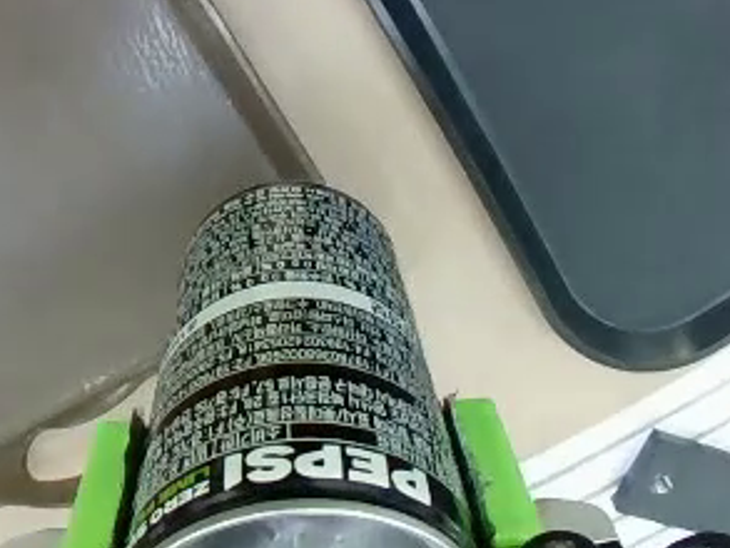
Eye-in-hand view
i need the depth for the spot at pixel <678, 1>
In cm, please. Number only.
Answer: 33.3
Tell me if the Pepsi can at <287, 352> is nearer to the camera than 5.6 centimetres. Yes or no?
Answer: no
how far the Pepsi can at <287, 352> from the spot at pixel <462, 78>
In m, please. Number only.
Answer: 0.230
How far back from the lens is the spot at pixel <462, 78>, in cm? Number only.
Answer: 34.1
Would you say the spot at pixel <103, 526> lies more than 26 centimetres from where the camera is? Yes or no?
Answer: no
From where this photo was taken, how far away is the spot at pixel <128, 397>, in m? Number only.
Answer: 0.386
